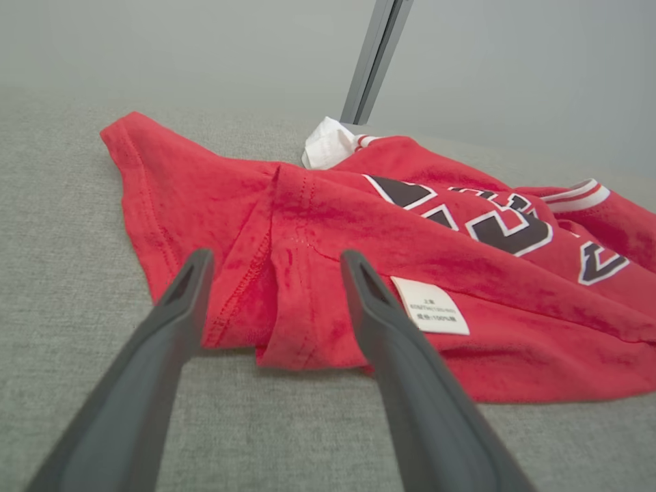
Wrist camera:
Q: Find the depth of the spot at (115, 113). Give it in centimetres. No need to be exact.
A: About 27 cm.
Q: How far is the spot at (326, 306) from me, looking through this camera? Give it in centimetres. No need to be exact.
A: About 14 cm.
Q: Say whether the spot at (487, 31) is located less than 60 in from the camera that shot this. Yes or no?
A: Yes.
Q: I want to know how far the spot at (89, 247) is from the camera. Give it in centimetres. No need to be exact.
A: About 16 cm.
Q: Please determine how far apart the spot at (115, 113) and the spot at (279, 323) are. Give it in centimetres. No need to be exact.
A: About 27 cm.
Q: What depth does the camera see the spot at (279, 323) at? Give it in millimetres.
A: About 125 mm.
